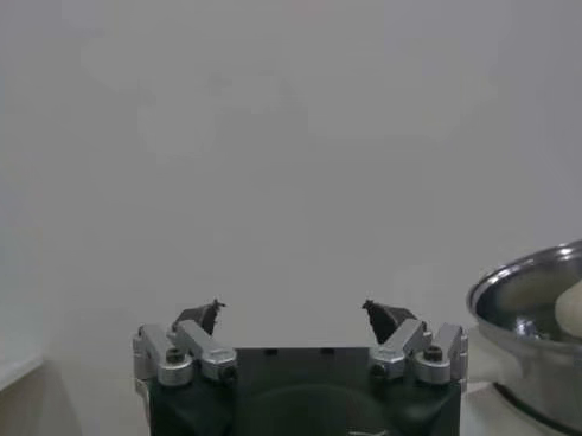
Tell me if the point at (x=7, y=55) is beyond 400mm from the camera. Reply YES or NO. YES.
Tell me if the point at (x=311, y=114) is beyond 1000mm from the camera. Reply YES or NO. NO.
Tell me if the point at (x=51, y=204) is beyond 1000mm from the camera. Reply YES or NO. NO.
Tell me if the point at (x=90, y=354) is beyond 300mm from the camera. Reply YES or NO. YES.
Tell me if the point at (x=19, y=184) is beyond 270mm from the camera. Reply YES or NO. YES.
Tell me if the steamer @ (x=537, y=342) is beyond 680mm from the camera. Reply YES or NO. NO.
